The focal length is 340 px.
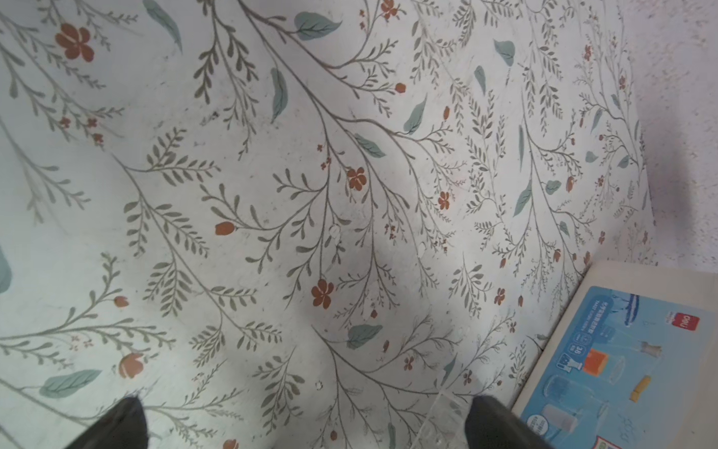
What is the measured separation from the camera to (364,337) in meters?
0.256

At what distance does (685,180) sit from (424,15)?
53.2 cm

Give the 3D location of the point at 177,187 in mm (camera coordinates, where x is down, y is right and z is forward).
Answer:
(-18, -93, 164)

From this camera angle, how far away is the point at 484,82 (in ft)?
0.985

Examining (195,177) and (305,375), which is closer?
(195,177)

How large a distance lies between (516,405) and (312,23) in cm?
40.3

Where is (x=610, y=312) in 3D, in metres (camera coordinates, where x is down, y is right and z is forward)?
(0.088, 0.266, 0.411)

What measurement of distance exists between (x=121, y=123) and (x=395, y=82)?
0.563 feet

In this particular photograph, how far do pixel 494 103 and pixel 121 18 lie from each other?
27.9 centimetres

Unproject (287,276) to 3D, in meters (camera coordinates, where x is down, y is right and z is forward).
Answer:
(0.031, -0.046, 0.210)

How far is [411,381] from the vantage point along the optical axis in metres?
0.295

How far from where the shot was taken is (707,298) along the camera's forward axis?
375 millimetres

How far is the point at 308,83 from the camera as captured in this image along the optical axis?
0.660 feet

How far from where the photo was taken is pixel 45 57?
12.5cm

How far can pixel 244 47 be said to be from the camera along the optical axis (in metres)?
0.176

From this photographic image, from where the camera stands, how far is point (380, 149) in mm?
242

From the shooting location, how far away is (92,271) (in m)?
0.146

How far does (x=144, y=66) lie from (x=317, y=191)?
11.1 cm

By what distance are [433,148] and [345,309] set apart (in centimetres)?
13.4

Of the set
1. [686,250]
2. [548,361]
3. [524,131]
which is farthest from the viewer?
[686,250]

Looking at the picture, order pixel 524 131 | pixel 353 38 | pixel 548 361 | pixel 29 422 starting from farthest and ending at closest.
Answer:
pixel 548 361 > pixel 524 131 > pixel 353 38 > pixel 29 422

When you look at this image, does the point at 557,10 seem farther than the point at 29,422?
Yes
